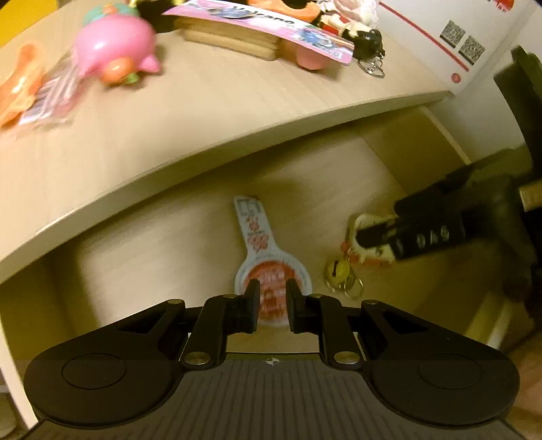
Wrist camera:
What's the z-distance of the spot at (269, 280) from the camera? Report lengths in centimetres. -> 20.1 centimetres, roughly.
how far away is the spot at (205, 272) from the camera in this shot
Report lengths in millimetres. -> Around 192 millimetres.
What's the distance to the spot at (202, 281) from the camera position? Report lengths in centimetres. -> Looks like 18.9 centimetres.
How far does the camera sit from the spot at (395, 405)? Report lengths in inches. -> Estimated at 1.6 inches.
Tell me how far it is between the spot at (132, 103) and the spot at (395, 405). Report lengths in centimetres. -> Looks like 15.8 centimetres.
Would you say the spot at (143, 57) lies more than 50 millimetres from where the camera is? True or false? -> true
